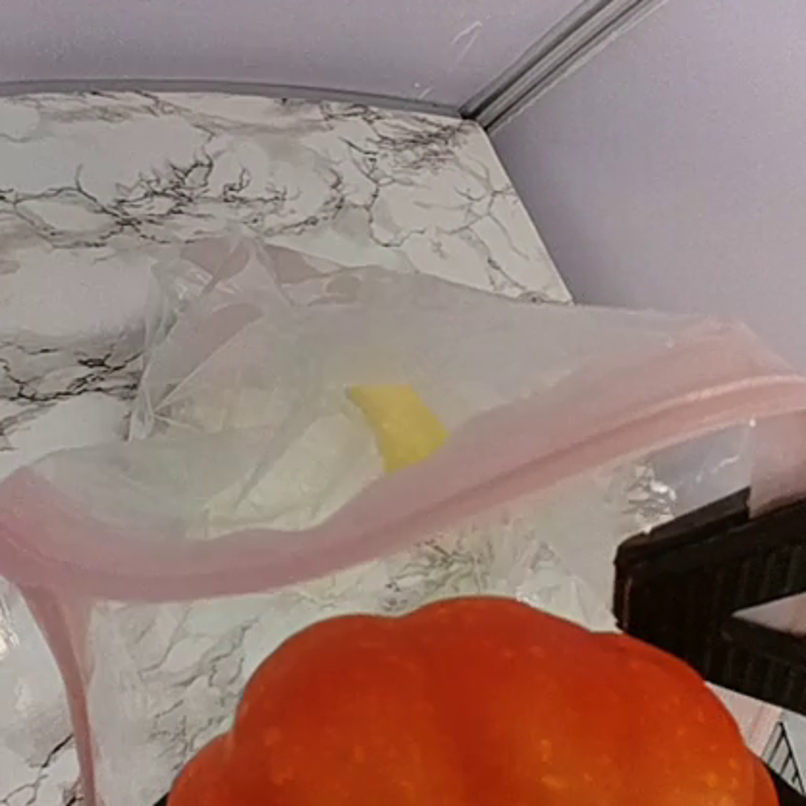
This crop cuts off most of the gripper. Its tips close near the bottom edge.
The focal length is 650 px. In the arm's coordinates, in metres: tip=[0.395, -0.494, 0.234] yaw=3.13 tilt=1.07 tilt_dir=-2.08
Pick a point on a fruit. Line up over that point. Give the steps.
Fruit: at (469, 764)
Spot straight below the gripper: (477, 788)
Offset right in the image: about -0.025 m
Offset up in the image: about 0.006 m
Image right, in the arm's axes = (cos(yaw), sin(yaw)) = (cos(3.13), sin(3.13)) = (-1.000, 0.012)
Image up, in the arm's axes = (-sin(yaw), cos(yaw)) = (-0.012, -1.000)
Move = offset right * image right + offset up * image up = -0.025 * (-1.000, 0.012) + 0.006 * (-0.012, -1.000) = (0.025, -0.006) m
Goal = tip + move = (0.395, -0.494) + (0.025, -0.006) = (0.420, -0.500) m
Length of the move = sqrt(0.025^2 + (-0.006)^2) = 0.026 m
Lined up before the move (within 0.02 m)? 0.026 >= 0.02, so no
